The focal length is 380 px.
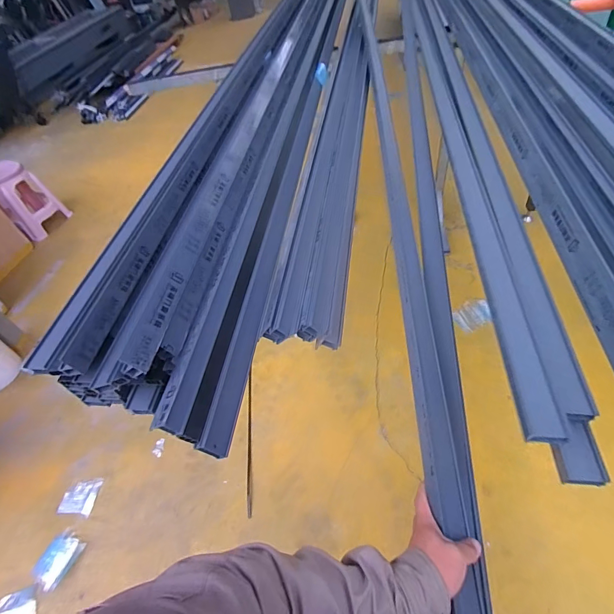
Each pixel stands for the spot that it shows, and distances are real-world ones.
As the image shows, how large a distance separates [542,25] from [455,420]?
164.2 centimetres

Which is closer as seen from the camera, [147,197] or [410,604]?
[410,604]

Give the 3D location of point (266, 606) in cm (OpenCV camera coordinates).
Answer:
(-3.8, 28.0, 35.1)

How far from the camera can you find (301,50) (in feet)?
5.11

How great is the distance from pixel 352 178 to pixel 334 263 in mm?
341

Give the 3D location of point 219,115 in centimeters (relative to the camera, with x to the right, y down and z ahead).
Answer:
(-25.0, -54.3, 106.9)

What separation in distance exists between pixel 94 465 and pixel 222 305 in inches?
58.19

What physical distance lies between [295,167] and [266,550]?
3.036ft

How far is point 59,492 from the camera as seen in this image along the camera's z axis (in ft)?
5.31

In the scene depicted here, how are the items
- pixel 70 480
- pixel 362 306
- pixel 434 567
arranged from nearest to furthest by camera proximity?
pixel 434 567
pixel 70 480
pixel 362 306

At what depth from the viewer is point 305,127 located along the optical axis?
1.22 metres

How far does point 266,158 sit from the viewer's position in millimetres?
983

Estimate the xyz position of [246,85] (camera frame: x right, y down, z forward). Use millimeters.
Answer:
(-209, -767, 1305)

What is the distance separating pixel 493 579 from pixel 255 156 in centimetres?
152.2

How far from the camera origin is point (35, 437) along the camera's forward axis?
180.7 centimetres

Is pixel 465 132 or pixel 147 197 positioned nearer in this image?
pixel 147 197

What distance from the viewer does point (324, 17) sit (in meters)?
1.89

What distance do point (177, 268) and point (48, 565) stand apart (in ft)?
4.71

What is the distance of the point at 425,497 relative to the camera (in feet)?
1.75

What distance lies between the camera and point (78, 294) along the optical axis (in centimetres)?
67.5

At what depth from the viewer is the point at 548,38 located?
133.4 cm

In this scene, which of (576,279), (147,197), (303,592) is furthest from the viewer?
(147,197)

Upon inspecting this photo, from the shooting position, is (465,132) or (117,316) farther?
(465,132)
